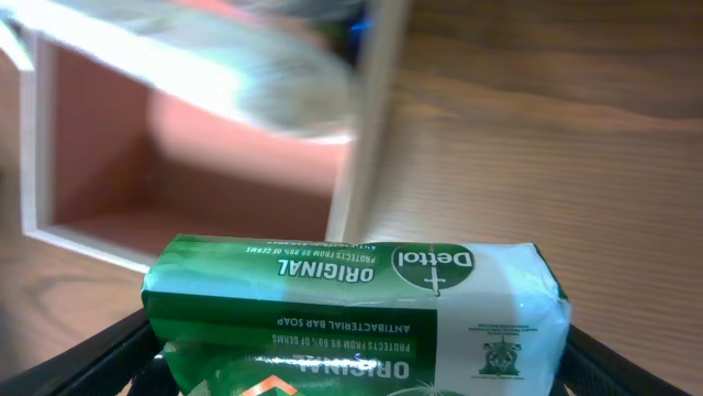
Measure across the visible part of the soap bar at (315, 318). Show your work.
True size ≈ 8.2 cm
Opposite edges: (147, 314), (568, 325)
Size in pixels = √((568 - 147)² + (325 - 314)²) = 421 px
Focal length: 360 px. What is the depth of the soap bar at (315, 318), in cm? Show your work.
Depth = focal length · true size / size in pixels = 360 · 8.2 / 421 = 7.0 cm
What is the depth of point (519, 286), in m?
0.067
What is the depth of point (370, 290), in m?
0.067
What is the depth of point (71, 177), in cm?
23.6
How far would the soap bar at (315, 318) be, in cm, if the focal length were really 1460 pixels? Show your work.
Depth = focal length · true size / size in pixels = 1460 · 8.2 / 421 = 28.4 cm
